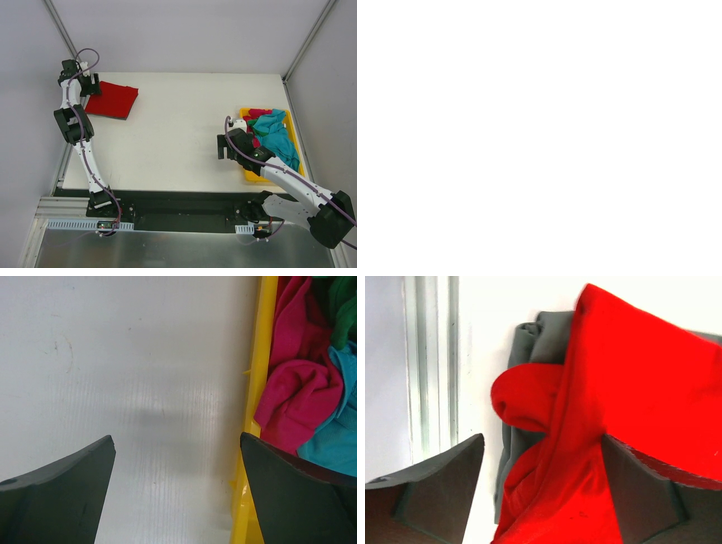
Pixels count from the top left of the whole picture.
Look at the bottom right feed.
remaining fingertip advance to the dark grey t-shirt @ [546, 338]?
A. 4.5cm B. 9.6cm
A
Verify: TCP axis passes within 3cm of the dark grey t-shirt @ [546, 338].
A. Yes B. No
B
